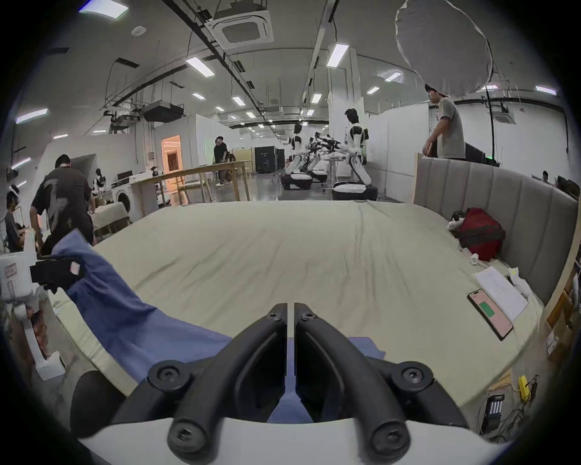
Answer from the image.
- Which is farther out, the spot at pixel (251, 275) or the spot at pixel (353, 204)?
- The spot at pixel (353, 204).
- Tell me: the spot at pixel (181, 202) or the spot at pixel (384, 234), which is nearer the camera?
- The spot at pixel (384, 234).
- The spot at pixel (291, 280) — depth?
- 0.386 meters.
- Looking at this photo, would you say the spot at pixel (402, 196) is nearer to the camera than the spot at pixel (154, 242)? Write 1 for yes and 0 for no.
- 0
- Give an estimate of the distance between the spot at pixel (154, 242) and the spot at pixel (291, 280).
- 0.604 meters.
